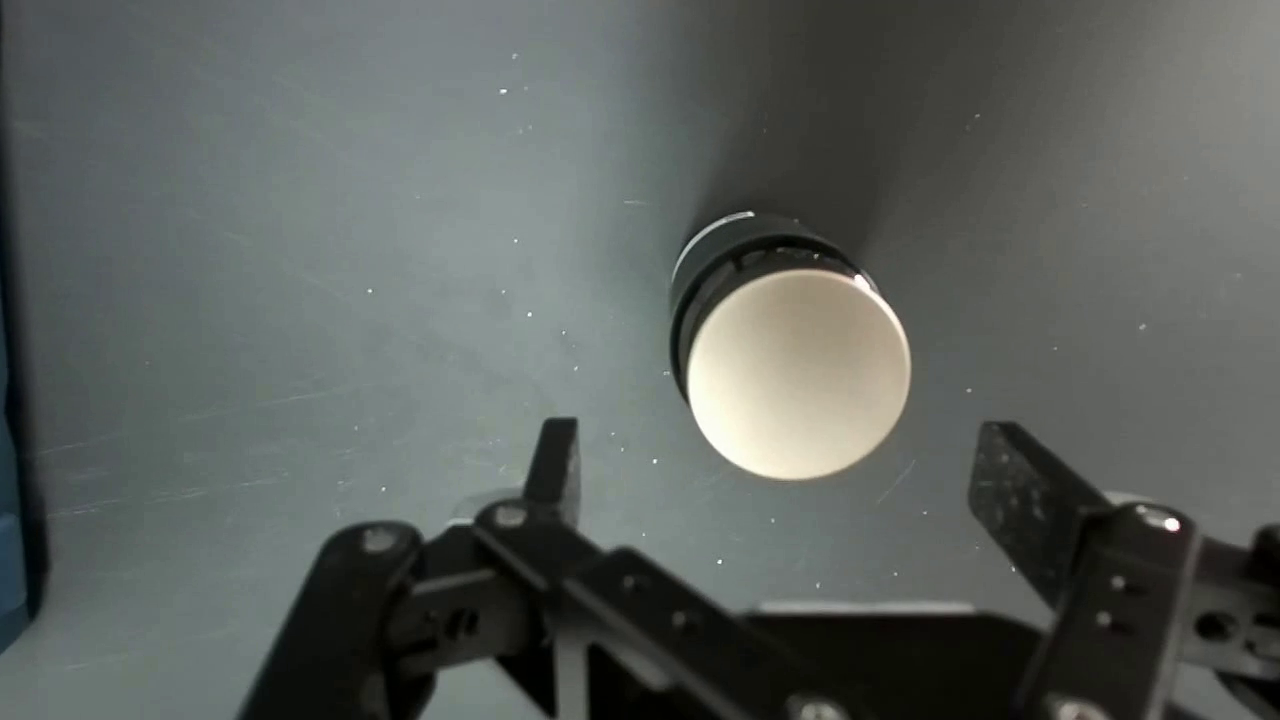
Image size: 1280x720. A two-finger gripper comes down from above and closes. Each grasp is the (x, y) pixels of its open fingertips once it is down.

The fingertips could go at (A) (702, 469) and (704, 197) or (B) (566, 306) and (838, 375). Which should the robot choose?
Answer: A

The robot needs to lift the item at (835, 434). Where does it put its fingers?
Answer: [[645, 403], [905, 274]]

